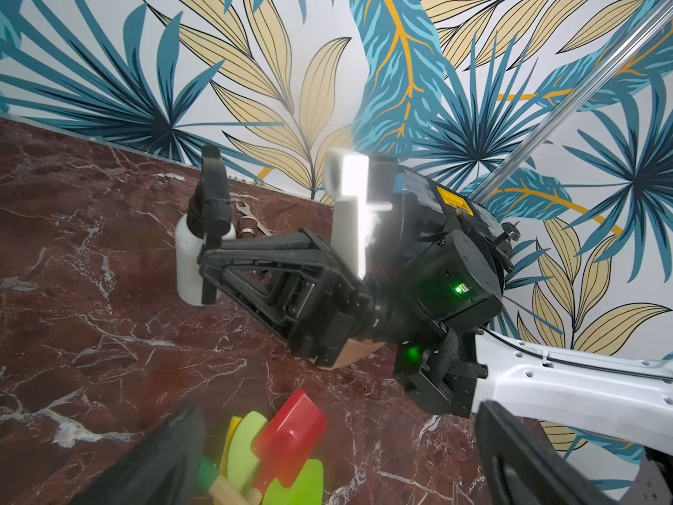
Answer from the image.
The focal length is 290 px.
nearer item, the spot at pixel (311, 114) vs the spot at pixel (352, 472): spot at pixel (352, 472)
nearer of the spot at pixel (627, 317) and the spot at pixel (563, 396): spot at pixel (563, 396)
the spot at pixel (536, 208) depth from viewpoint (metres): 0.821
the spot at pixel (375, 305) z distance from camera (metres): 0.236
3D dist the spot at pixel (563, 396) to the spot at pixel (311, 114) (metres): 0.611
the spot at pixel (481, 17) distance from viewpoint (metres): 0.582
